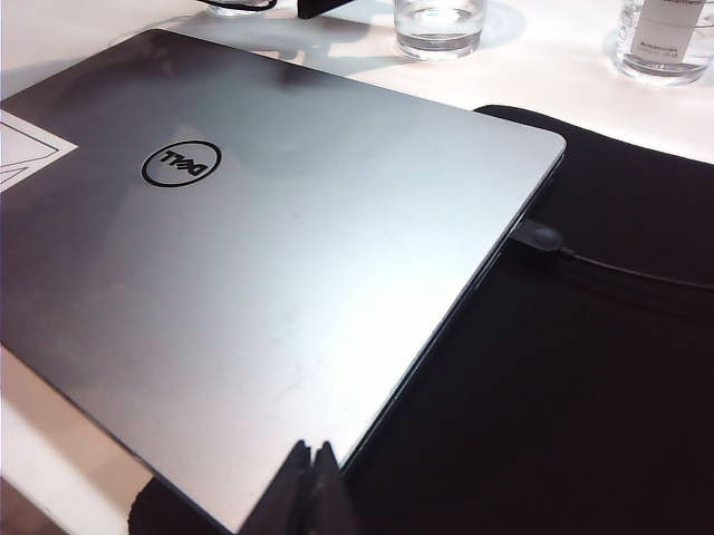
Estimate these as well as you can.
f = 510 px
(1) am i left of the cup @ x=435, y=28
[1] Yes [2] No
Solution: 1
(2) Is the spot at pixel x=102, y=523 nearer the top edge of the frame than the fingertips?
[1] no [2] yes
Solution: 1
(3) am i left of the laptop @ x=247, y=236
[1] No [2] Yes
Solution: 1
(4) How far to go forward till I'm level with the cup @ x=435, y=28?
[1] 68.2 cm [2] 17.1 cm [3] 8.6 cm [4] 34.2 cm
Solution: 4
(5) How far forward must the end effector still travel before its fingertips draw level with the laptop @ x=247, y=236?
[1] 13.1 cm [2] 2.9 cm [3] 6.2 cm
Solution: 1
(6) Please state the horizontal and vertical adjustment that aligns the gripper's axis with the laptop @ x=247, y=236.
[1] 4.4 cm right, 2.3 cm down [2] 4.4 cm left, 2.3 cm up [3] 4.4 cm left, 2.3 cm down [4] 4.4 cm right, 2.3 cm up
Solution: 3
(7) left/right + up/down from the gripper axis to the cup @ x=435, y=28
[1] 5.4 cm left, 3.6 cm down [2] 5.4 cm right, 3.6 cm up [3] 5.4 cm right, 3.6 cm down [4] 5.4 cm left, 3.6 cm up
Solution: 2
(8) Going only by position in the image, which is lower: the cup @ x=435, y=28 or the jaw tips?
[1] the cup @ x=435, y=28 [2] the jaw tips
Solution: 2
